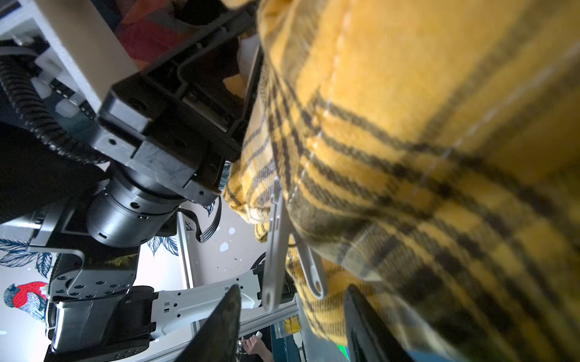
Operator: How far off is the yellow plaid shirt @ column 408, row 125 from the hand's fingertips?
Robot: 0.085 m
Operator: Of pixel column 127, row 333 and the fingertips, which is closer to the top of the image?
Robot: the fingertips
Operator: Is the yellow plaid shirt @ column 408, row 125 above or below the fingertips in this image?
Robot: above
